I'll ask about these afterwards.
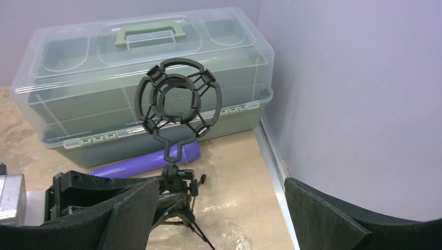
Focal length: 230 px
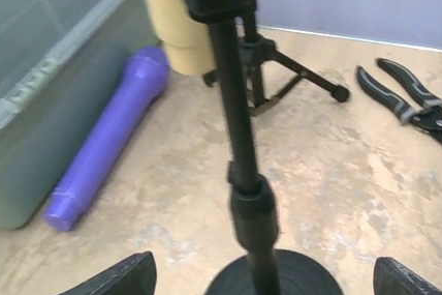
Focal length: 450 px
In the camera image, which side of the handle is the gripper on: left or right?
left
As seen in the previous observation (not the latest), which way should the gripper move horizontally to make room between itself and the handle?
right
